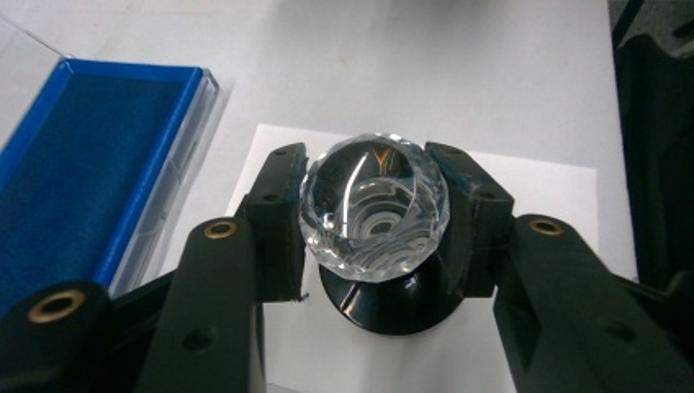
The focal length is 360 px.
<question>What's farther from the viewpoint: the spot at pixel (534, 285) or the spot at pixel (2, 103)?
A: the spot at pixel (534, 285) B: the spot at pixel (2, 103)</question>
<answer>B</answer>
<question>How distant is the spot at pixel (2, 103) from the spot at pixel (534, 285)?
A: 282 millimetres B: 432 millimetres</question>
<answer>A</answer>
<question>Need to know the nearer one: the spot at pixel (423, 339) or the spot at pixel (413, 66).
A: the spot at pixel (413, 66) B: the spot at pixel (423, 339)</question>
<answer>B</answer>
